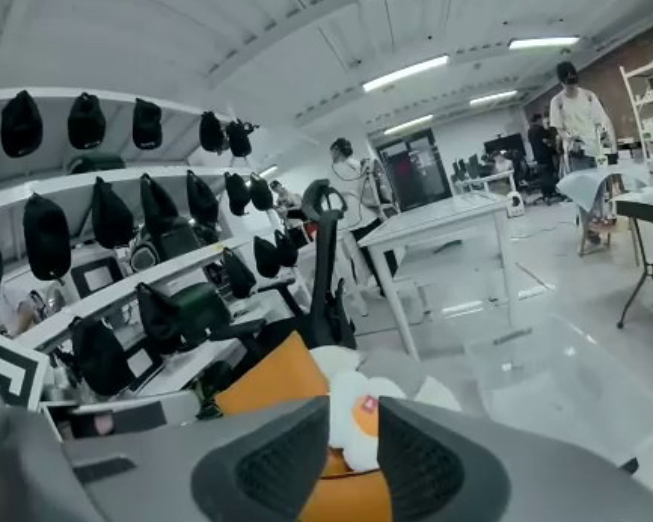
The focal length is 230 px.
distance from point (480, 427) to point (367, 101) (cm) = 497
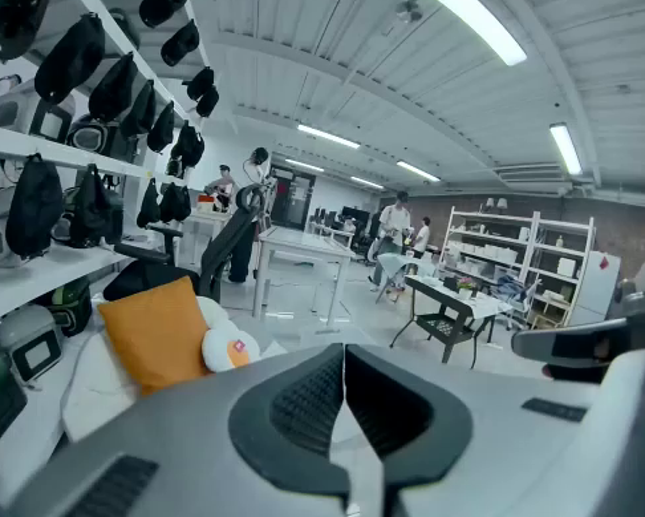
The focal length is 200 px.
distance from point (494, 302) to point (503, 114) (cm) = 254
